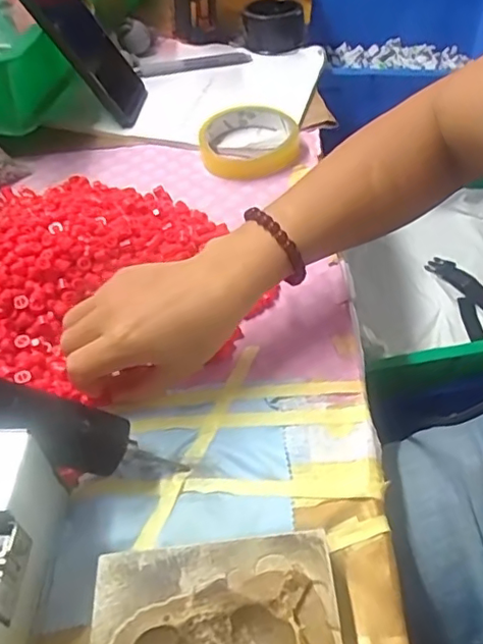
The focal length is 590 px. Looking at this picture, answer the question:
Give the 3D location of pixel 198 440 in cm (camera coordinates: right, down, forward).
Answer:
(-2.6, 7.3, 37.2)

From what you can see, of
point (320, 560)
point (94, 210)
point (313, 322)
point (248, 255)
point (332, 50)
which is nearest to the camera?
point (320, 560)

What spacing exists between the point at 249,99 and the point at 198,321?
0.485 m

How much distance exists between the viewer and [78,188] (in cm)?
54.2

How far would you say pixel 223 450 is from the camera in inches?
14.42

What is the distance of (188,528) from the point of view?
34.1 cm

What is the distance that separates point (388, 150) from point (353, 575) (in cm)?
25.7

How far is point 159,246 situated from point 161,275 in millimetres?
96

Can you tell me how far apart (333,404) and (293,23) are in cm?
52.1

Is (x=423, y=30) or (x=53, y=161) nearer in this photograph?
(x=53, y=161)

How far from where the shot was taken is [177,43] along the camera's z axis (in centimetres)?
73.5

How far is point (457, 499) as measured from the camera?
15.18 inches

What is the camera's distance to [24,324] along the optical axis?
0.429 metres

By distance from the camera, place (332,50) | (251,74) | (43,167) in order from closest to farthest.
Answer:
(43,167)
(251,74)
(332,50)

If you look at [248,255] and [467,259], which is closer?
[248,255]

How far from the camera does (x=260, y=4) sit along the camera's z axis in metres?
0.731

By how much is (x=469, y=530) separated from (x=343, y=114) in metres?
0.794

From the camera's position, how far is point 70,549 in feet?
1.114

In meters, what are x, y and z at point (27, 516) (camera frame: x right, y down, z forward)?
(-0.107, 0.098, 0.315)

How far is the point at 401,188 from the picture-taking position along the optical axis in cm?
37.7

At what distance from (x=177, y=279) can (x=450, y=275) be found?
625 mm

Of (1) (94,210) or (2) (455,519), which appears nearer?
(2) (455,519)

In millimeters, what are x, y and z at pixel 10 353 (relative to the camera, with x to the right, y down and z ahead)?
(-152, 20, 411)
